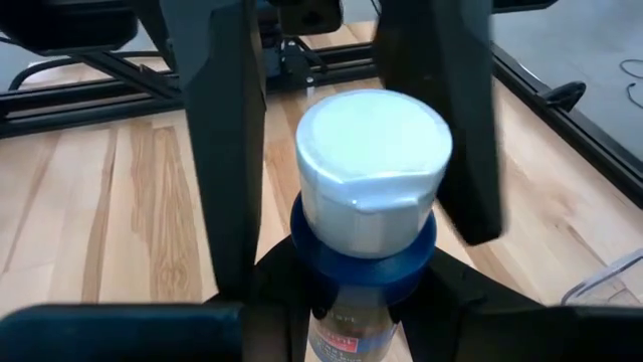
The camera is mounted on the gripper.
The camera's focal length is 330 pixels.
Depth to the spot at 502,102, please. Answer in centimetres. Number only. 50.0
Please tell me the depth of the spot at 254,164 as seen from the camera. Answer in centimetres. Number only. 6.7
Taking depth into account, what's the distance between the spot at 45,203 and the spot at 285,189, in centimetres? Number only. 26.5
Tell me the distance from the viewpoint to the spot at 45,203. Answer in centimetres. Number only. 35.8
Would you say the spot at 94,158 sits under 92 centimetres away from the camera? yes
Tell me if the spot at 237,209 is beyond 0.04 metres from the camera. yes
